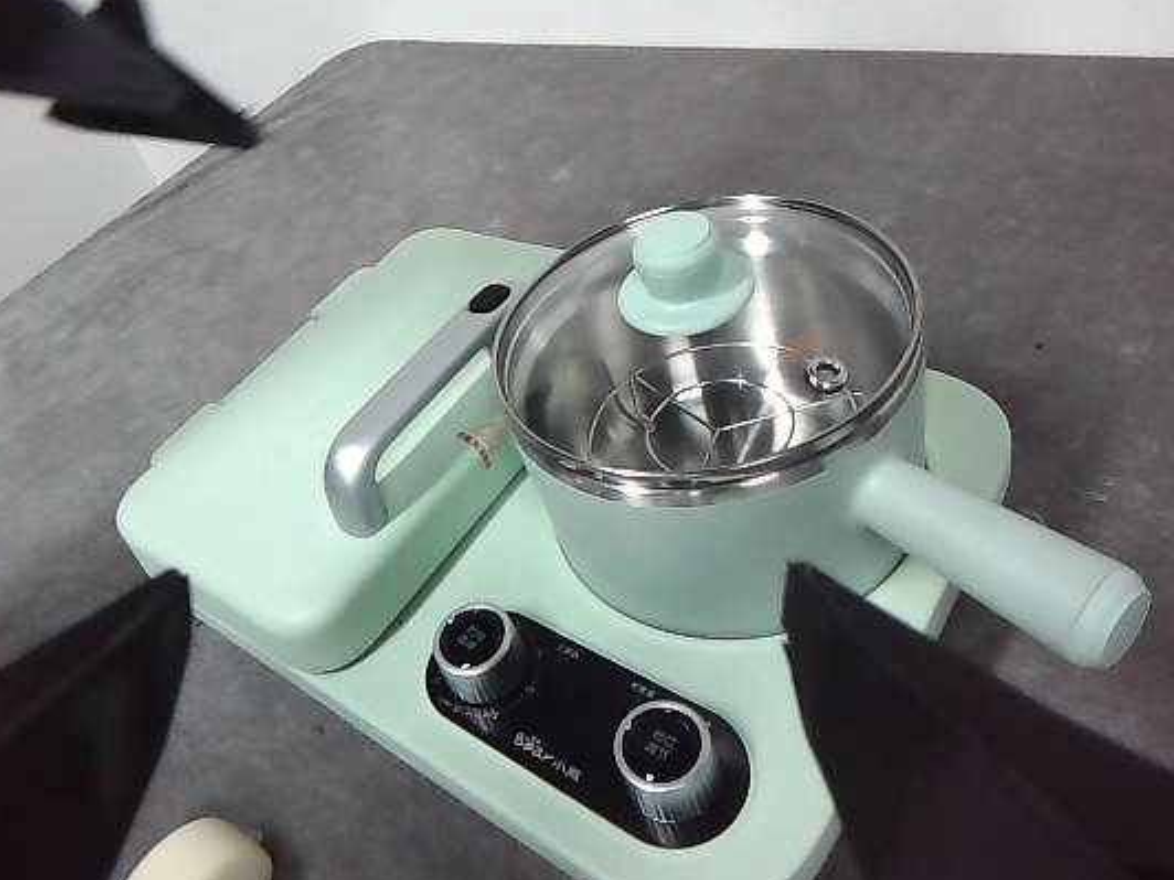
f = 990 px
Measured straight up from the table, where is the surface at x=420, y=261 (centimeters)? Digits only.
8.7
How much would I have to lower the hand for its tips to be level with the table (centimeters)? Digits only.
29.0
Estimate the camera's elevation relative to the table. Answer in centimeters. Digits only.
38.8
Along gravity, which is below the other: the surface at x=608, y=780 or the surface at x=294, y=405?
surface at x=608, y=780
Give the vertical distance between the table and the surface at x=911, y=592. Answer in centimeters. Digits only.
5.3
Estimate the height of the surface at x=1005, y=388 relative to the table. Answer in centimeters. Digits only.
0.0
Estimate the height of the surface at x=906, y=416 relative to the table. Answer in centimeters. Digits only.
12.9
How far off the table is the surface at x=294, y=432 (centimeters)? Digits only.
8.9
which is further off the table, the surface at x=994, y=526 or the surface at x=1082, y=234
surface at x=994, y=526
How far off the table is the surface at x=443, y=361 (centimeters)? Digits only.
12.2
